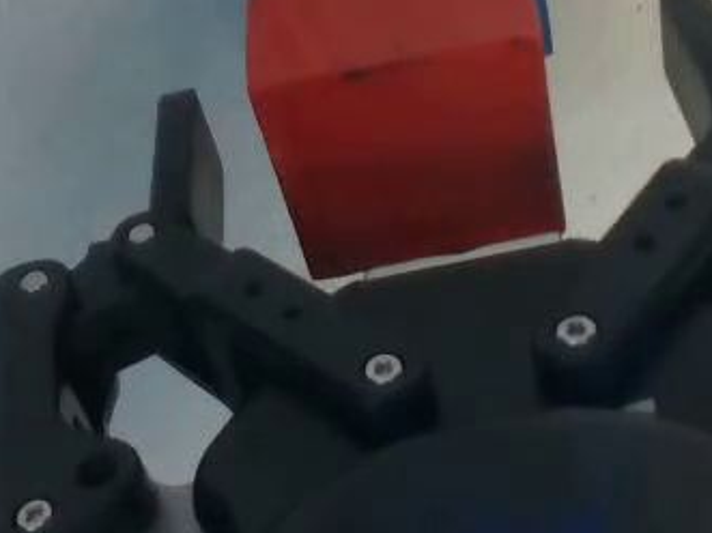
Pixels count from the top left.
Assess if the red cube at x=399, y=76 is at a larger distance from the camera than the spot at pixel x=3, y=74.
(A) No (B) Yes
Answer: A
